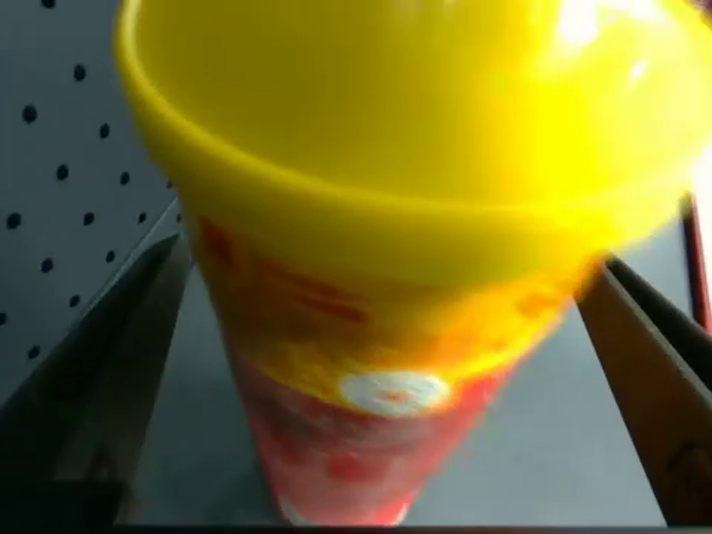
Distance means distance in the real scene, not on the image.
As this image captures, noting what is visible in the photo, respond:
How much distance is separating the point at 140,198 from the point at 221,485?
0.141 meters

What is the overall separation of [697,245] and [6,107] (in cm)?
37.0

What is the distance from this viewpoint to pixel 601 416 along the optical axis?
242 mm

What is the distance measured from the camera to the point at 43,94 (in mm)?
169

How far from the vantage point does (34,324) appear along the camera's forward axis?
189mm

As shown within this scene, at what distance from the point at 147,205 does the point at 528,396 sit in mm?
215

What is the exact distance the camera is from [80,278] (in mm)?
209

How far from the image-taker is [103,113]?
198mm

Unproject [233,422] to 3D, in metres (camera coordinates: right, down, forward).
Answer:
(-0.060, 0.076, 0.234)

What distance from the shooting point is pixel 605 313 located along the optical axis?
106 mm

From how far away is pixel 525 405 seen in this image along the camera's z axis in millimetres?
244

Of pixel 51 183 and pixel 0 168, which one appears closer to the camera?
pixel 0 168

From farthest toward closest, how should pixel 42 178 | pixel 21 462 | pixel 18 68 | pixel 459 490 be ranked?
pixel 459 490, pixel 42 178, pixel 18 68, pixel 21 462

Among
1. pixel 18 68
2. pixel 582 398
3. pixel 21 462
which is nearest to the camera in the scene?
pixel 21 462

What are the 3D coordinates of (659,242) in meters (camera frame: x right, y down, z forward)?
(0.193, -0.015, 0.314)

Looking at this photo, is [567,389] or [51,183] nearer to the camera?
[51,183]

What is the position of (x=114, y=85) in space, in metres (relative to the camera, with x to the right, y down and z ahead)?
(-0.100, -0.076, 0.200)

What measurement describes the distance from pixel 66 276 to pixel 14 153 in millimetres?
57

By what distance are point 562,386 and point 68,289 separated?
23.9 centimetres

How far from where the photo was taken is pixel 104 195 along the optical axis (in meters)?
0.210

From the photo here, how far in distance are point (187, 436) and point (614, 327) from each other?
7.73 inches

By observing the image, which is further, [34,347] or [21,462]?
[34,347]

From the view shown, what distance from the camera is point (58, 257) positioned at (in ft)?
0.634
